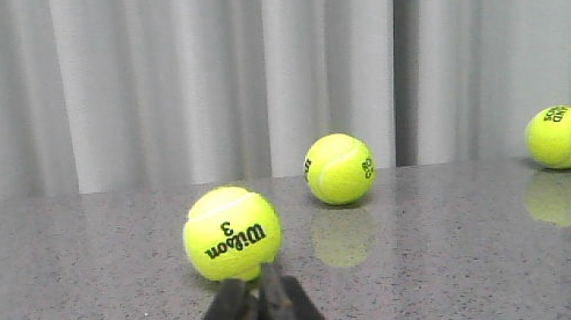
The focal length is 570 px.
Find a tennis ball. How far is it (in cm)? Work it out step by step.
Pixel: (233, 227)
Edges: (182, 233), (280, 233)
Apparent span = 280 − 182 = 98 px
Real span ≈ 6.7 cm
Distance from the camera = focal length × real span / apparent span = 570 × 6.7 / 98 = 39.0 cm
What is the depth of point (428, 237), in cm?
45.5
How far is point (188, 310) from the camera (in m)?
0.371
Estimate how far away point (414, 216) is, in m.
0.505
